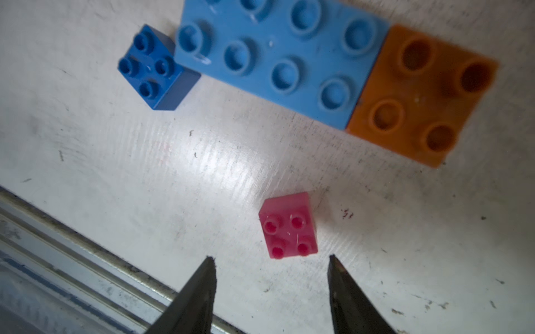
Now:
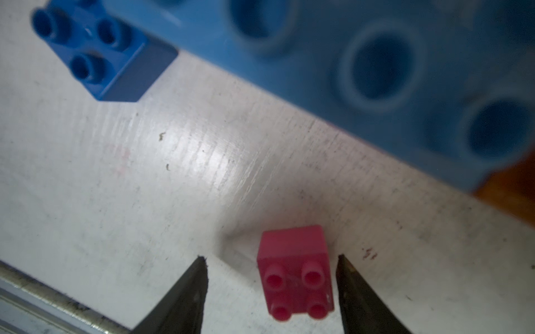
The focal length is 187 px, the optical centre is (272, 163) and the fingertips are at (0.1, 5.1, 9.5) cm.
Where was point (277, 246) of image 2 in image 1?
[273, 205]
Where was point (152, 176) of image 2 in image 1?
[185, 162]
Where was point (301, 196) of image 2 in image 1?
[291, 170]
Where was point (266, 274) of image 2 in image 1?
[265, 222]
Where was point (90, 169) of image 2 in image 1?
[143, 160]
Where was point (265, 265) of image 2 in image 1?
[264, 217]
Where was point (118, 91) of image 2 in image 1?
[165, 103]
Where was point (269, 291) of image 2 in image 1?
[267, 235]
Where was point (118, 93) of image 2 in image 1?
[164, 105]
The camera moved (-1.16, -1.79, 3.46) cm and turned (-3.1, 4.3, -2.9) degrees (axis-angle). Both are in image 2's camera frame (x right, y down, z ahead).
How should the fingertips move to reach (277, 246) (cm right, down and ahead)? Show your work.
In image 1: (273, 205)
Lens distortion: small
Without the rotation = (273, 205) rotated by (3.1, -4.3, 2.9) degrees = (257, 194)
Shift in y = 194 - 246 = -52 px
Pixels from centre = 194 - 163 = 31 px
Depth = (focal length * move down - pixels from centre * move ahead) / shift = (187 * (-1.79) - 31 * 3.46) / (-52) = (-334.73 - 107.26) / (-52) = -441.99 / (-52) = 8.5 cm
Right of the camera: about 0.2 cm
Down from the camera: about 3.5 cm
From the fingertips = (right, down, depth) - fingertips = (0.2, 3.5, 8.5) - (0.1, 5.1, 9.5) = (0.1, -1.6, -1.0) cm
Between the fingers? no
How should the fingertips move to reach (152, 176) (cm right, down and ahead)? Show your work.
In image 1: (185, 162)
Lens distortion: small
Without the rotation = (185, 162) rotated by (3.1, -4.3, 2.9) degrees = (167, 147)
Shift in y = 147 - 176 = -29 px
Pixels from centre = 147 - 163 = -16 px
Depth = (focal length * move down - pixels from centre * move ahead) / shift = (187 * (-1.79) - (-16) * 3.46) / (-29) = (-334.73 - (-55.36)) / (-29) = -279.37 / (-29) = 9.6 cm
Right of the camera = (x - centre x) * depth / focal length = (152 - 272) * 9.6 / 187 = -6.2 cm
Down from the camera = (y - centre y) * depth / focal length = (176 - 163) * 9.6 / 187 = 0.7 cm
From the fingertips = (right, down, depth) - fingertips = (-6.2, 0.7, 9.6) - (0.1, 5.1, 9.5) = (-6.3, -4.4, 0.1) cm
Between the fingers? no
